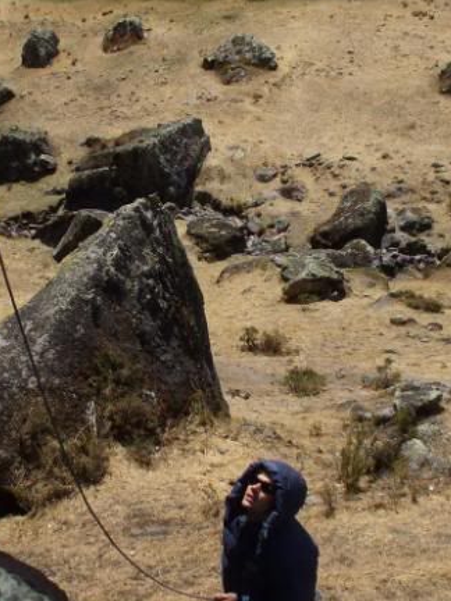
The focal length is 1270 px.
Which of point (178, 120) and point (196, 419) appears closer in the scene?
point (196, 419)

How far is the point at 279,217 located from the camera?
17.8 meters

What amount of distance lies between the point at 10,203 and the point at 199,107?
412 centimetres

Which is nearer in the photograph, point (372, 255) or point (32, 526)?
point (32, 526)

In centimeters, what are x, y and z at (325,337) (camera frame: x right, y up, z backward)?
(104, -38, -1328)

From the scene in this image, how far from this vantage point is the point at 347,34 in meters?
23.2

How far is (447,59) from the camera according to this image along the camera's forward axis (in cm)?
2195

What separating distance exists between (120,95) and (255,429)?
13.1 m

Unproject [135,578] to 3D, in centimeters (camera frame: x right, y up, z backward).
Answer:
(-53, -164, -745)

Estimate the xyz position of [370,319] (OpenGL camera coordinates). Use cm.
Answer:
(157, -20, -1383)

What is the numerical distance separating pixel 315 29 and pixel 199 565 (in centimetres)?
1734

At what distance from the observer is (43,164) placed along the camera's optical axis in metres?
19.5

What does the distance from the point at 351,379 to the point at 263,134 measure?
9.13m

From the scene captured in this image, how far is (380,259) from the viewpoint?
16.3m

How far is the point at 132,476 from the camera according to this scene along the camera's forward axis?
892cm

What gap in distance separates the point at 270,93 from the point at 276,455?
12.9m

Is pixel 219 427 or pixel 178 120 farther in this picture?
pixel 178 120

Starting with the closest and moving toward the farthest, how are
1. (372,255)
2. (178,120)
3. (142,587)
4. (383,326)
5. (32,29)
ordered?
(142,587) < (383,326) < (372,255) < (178,120) < (32,29)

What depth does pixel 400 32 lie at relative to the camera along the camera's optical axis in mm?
23121

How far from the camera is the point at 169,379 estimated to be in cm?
964

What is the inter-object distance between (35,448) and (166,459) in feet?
3.18

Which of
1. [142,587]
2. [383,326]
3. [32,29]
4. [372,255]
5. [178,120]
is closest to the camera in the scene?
[142,587]

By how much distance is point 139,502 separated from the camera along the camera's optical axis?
28.1ft
